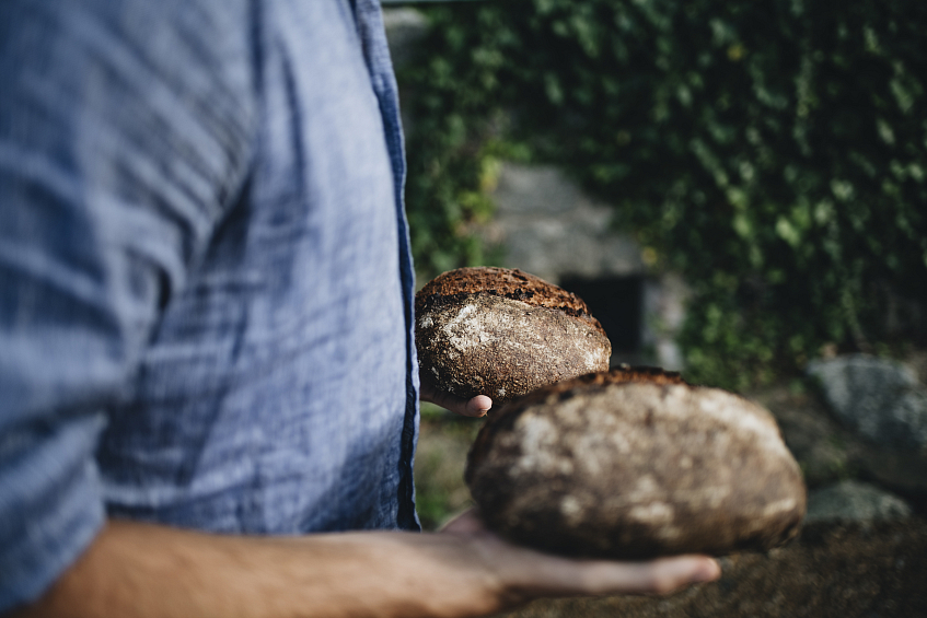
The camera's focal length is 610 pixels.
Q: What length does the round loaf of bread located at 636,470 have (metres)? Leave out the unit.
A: 0.235
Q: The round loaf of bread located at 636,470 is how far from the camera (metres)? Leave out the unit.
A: 0.418
